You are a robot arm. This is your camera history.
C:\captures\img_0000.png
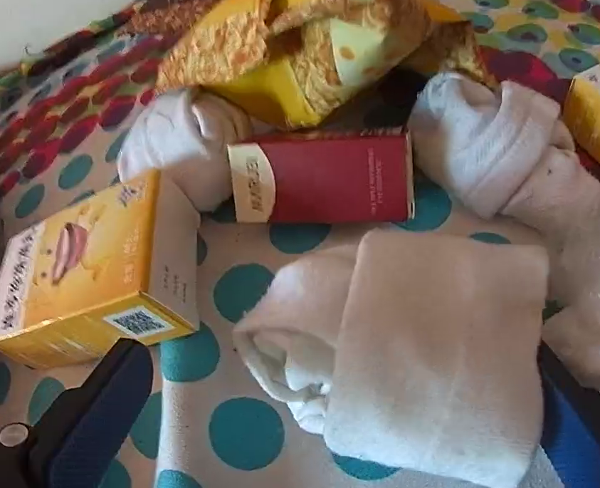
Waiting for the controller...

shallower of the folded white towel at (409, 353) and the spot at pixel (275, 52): folded white towel at (409, 353)
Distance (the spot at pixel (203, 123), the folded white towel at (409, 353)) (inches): 4.0
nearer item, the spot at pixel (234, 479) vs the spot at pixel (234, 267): spot at pixel (234, 479)
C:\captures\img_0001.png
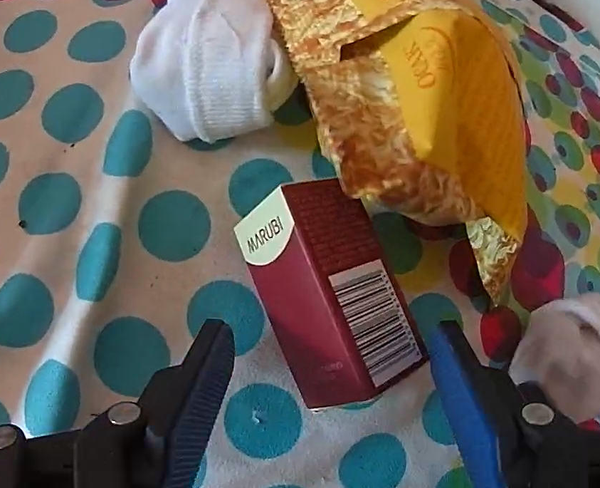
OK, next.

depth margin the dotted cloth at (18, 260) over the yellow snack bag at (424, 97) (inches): 1.8
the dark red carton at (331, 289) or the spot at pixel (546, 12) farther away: spot at pixel (546, 12)
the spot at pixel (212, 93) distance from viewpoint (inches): 4.8
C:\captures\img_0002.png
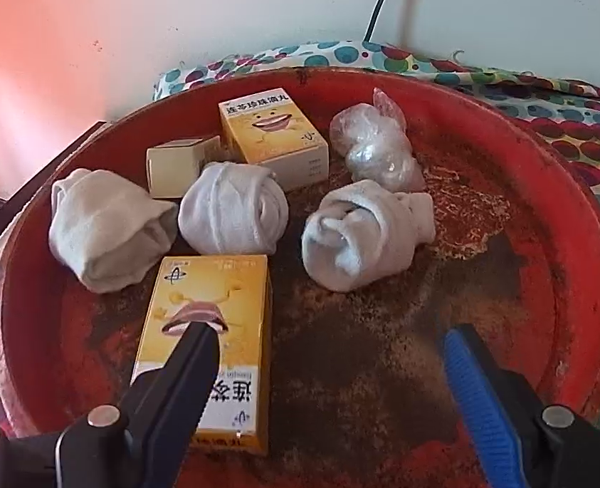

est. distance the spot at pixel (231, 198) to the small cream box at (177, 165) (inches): 1.7
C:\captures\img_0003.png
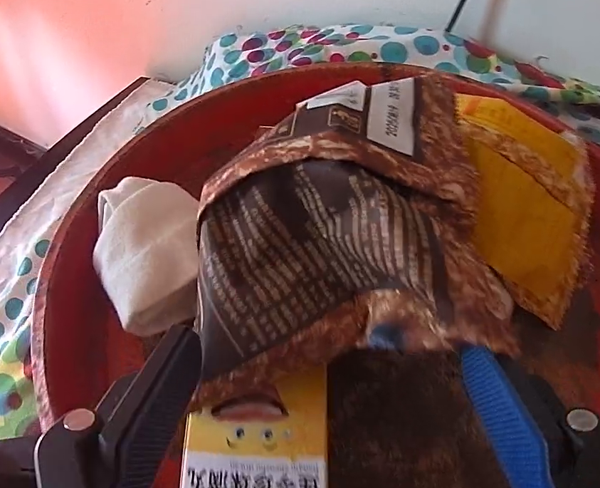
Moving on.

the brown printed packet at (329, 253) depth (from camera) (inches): 5.1
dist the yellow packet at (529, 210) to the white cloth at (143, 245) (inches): 6.7
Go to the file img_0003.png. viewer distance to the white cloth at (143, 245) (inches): 7.2
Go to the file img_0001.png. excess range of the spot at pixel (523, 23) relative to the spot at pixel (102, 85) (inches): 3.2
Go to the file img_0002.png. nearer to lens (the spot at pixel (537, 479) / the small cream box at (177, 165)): spot at pixel (537, 479)
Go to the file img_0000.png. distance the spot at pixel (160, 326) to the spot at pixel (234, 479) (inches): 2.1
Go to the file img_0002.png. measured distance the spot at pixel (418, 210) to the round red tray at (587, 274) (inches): 3.8
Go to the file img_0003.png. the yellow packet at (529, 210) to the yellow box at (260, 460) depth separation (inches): 1.3
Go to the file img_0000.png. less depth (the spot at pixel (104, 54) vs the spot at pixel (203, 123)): spot at pixel (203, 123)
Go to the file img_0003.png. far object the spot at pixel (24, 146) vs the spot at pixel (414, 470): spot at pixel (24, 146)
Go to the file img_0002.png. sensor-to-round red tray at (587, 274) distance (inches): 7.3
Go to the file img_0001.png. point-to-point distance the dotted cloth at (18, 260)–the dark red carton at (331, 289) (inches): 3.9
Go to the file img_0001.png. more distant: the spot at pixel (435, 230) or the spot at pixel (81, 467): spot at pixel (435, 230)
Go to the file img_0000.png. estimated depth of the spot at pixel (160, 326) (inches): 5.2
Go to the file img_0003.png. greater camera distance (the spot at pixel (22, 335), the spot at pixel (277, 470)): spot at pixel (22, 335)
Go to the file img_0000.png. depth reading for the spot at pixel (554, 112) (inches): 5.1
